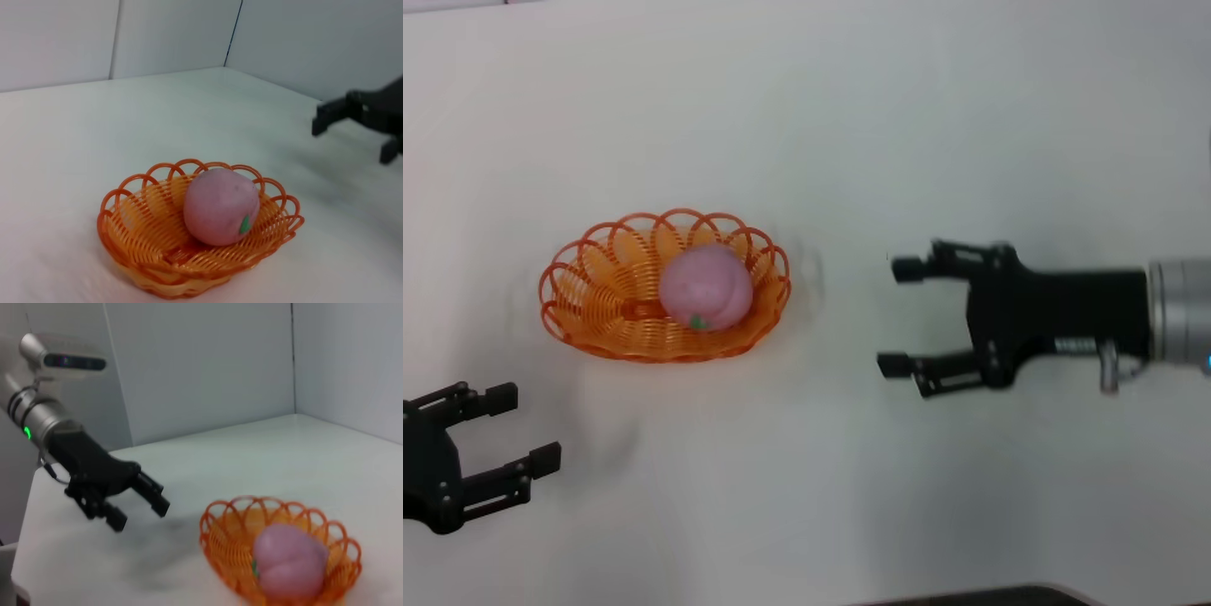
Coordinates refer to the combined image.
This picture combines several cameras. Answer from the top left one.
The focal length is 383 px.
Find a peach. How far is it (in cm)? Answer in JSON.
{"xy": [220, 206], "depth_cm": 27.7}
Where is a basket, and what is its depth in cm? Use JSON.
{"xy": [139, 252], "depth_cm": 27.3}
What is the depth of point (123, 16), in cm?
58.4
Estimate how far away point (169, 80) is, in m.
0.708
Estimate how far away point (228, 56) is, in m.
0.895
